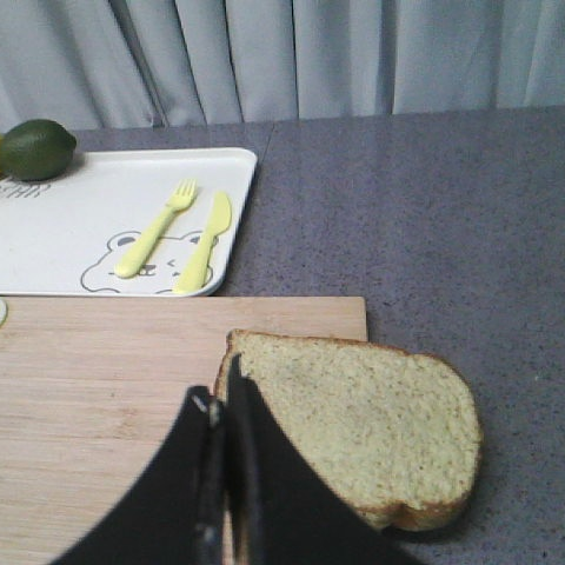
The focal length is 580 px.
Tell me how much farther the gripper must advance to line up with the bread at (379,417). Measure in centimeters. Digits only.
16.4
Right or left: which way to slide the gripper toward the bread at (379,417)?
right
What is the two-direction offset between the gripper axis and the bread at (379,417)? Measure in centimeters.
8.4 to the right, 11.1 down
